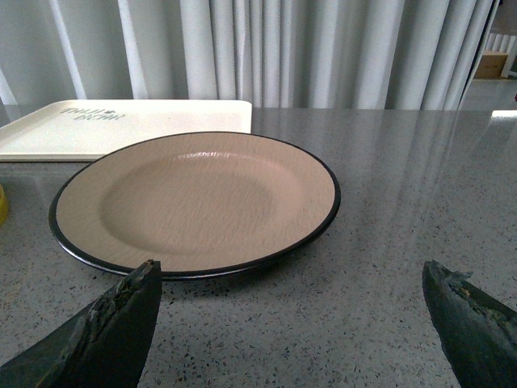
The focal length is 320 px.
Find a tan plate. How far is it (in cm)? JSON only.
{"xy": [208, 204], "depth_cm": 29.5}
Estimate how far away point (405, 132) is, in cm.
53.9
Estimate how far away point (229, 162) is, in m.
0.34
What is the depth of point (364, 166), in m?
0.41
